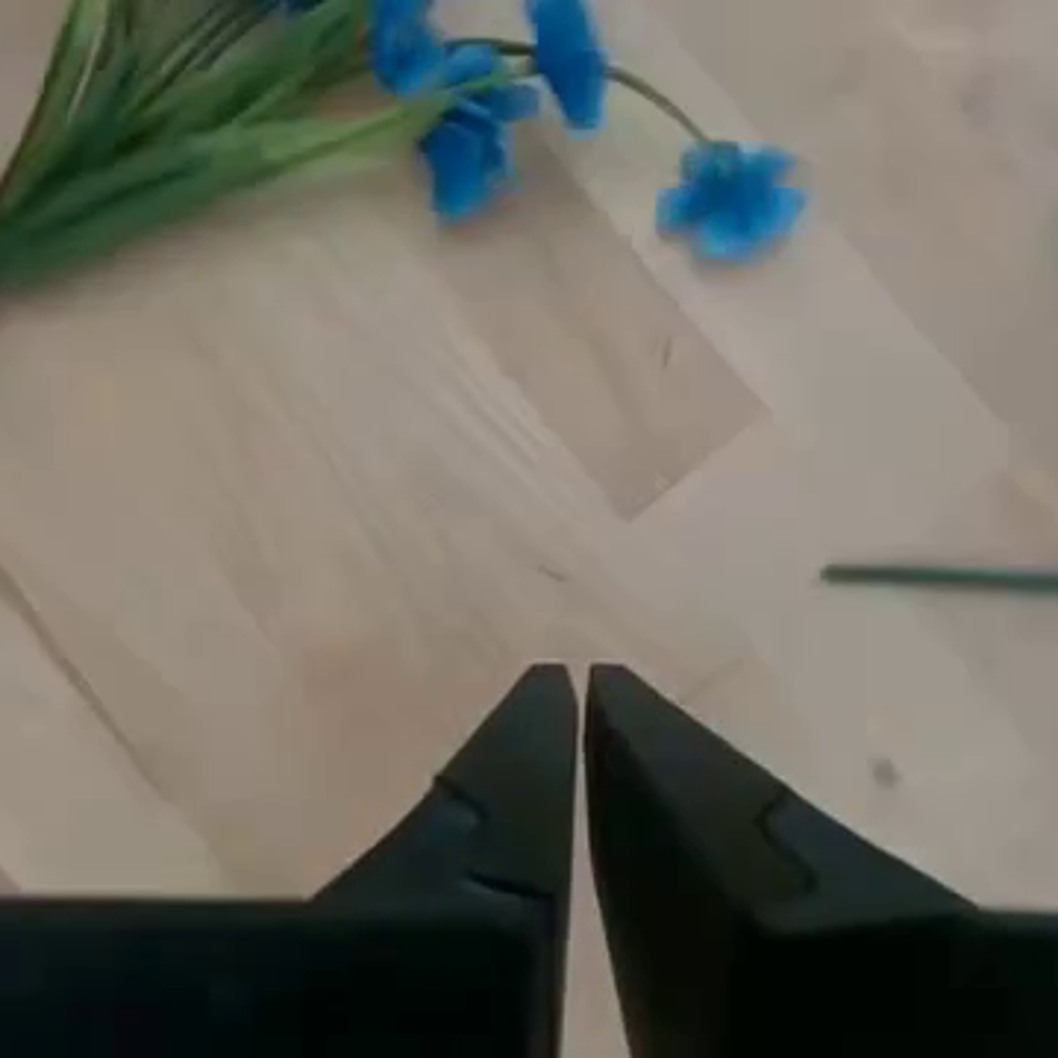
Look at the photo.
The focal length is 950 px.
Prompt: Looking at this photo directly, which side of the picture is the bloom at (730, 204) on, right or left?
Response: right

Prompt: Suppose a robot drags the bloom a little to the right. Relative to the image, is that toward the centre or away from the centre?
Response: away from the centre

